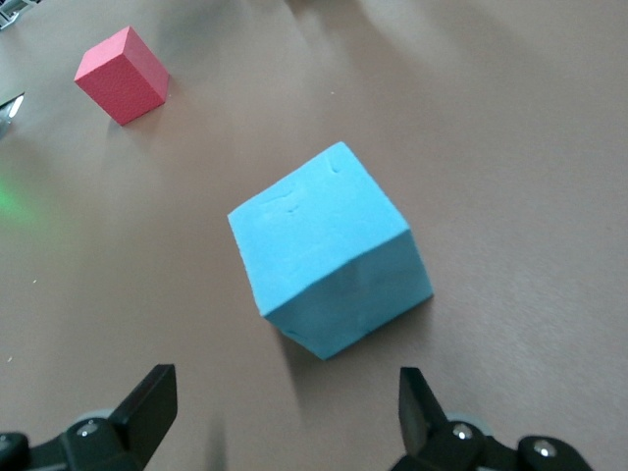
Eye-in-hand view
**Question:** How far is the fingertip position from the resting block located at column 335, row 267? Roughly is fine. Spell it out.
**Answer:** six centimetres

